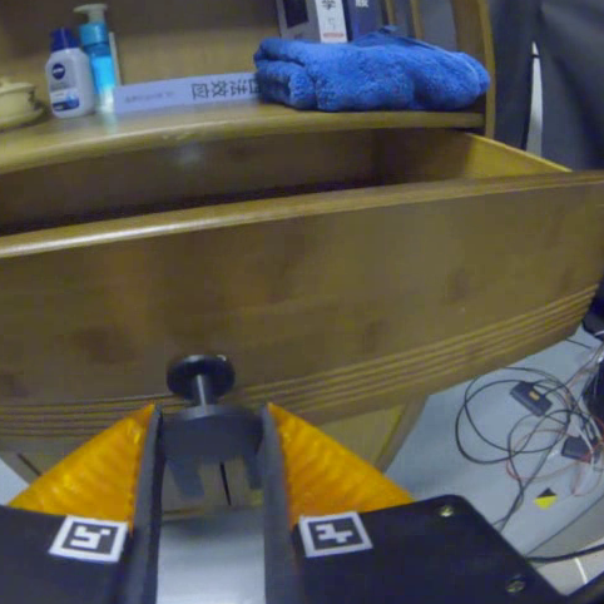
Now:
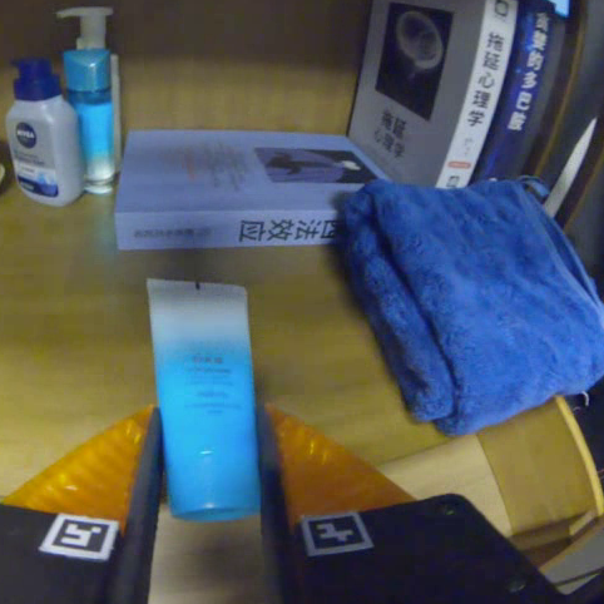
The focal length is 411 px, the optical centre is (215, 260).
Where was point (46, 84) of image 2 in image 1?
[70, 40]
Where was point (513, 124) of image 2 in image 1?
[359, 3]
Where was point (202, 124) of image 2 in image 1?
[177, 74]
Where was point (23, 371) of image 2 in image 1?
[44, 139]
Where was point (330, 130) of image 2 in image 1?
hidden
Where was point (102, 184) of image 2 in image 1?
[108, 106]
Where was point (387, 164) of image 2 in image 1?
hidden
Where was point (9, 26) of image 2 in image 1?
[44, 25]
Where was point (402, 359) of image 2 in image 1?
[284, 89]
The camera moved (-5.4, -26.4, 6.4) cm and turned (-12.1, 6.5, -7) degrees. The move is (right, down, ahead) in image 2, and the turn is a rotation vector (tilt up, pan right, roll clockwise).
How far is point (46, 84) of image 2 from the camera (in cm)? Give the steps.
In image 1: (70, 40)
Lens distortion: too large to triangulate
Depth by eye ≈ 25.5 cm
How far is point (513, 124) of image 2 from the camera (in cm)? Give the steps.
In image 1: (359, 3)
Lens distortion: too large to triangulate
Depth by eye ≈ 23.1 cm
